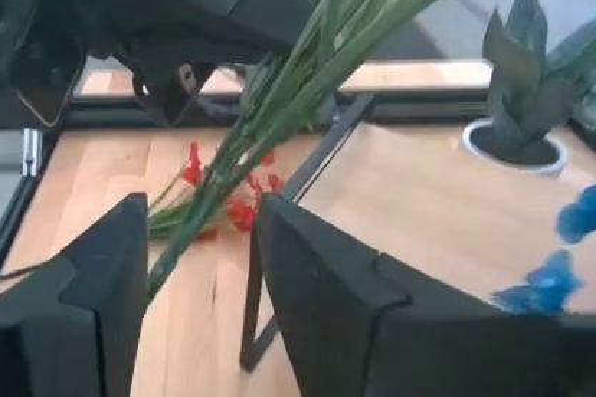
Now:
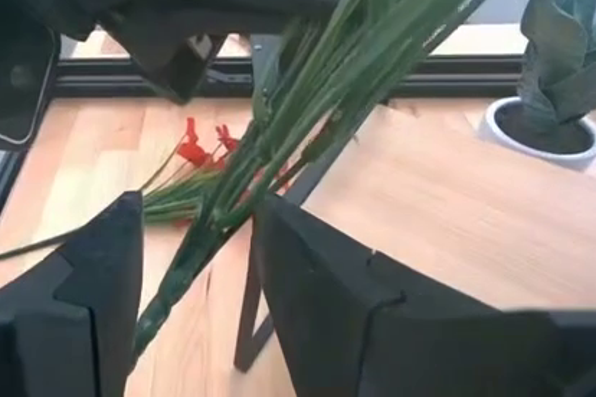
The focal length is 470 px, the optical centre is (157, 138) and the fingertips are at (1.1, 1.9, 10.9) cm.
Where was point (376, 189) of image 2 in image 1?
[365, 193]
